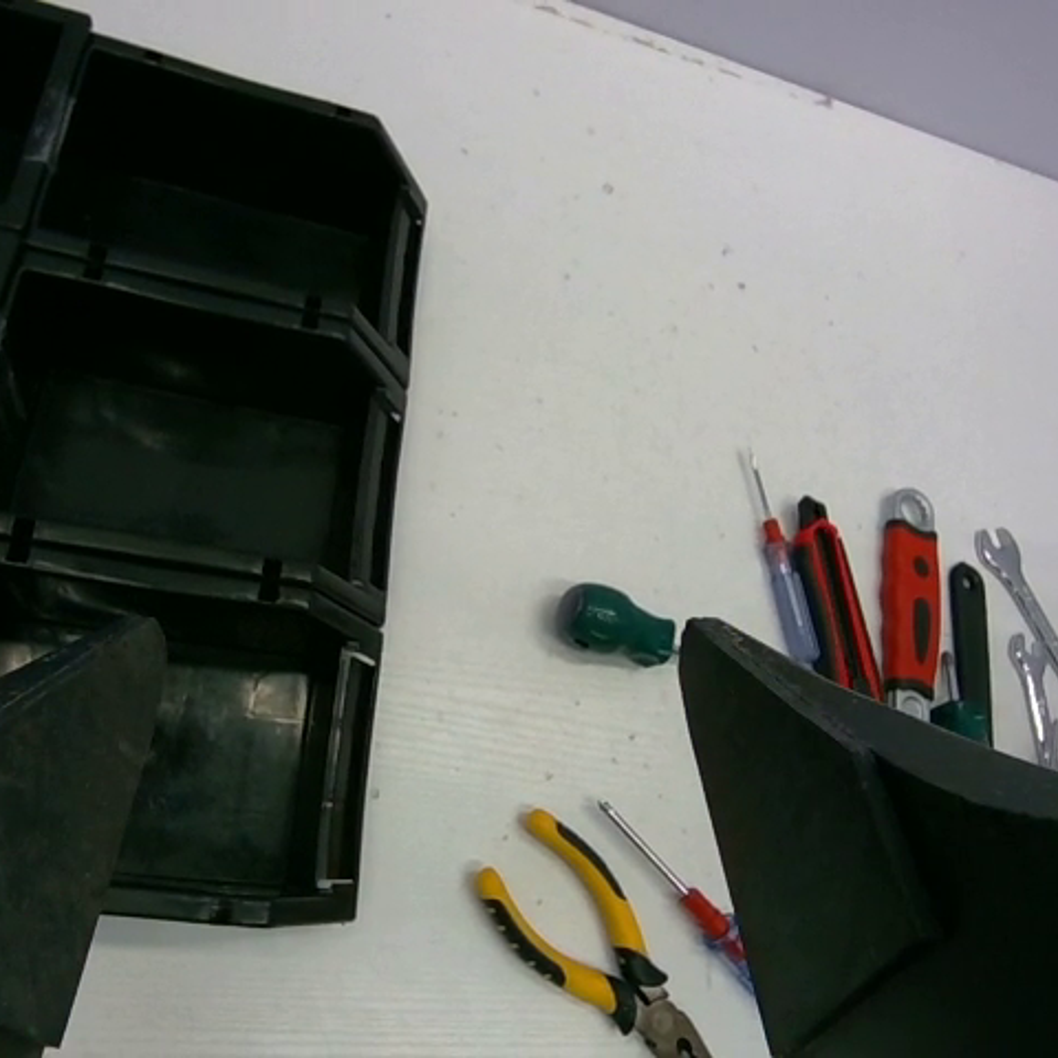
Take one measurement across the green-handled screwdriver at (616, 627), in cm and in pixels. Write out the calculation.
Physical size ≈ 2.9 cm
Opposite edges: (610, 652), (626, 595)
Apparent size = √((626 - 610)² + (652 - 595)²) = 59 px
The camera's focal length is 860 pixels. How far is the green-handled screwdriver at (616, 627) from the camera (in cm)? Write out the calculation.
Distance = focal length × physical size / apparent size = 860 × 2.9 / 59 = 42.3 cm
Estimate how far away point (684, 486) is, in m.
0.492
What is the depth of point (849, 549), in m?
0.515
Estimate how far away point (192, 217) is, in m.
0.447
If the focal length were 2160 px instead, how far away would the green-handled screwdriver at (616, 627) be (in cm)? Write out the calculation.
Distance = focal length × physical size / apparent size = 2160 × 2.9 / 59 = 106.2 cm
